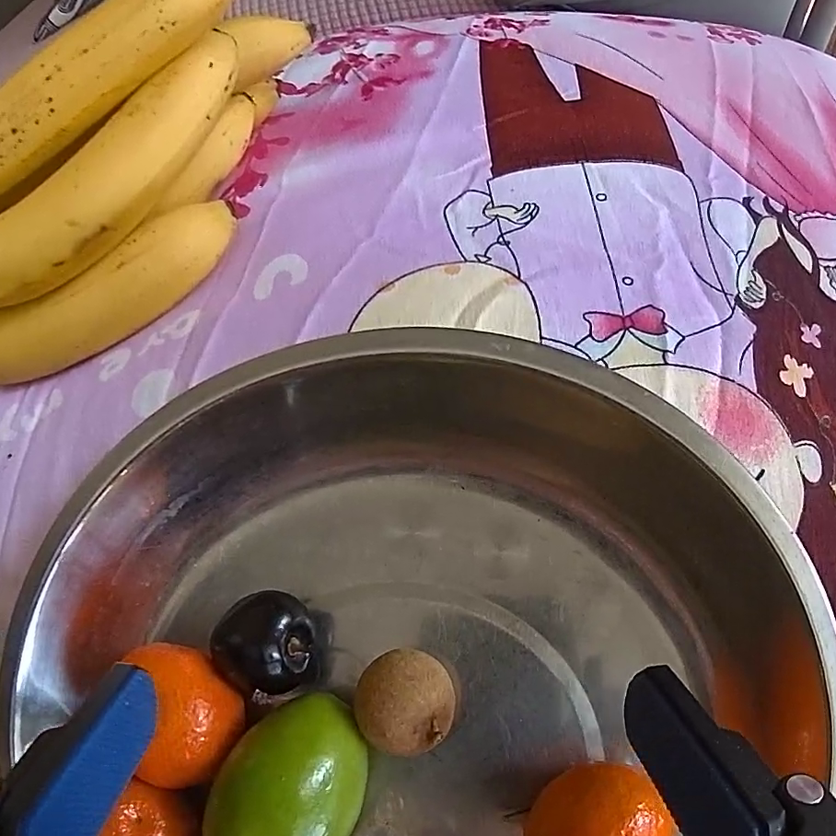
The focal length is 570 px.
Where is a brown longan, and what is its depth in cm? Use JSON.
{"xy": [405, 702], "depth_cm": 12.6}
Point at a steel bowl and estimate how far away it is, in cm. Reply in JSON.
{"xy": [697, 442], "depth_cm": 12.0}
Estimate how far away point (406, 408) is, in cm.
15.0
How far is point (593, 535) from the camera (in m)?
0.15
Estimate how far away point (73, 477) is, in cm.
18.6
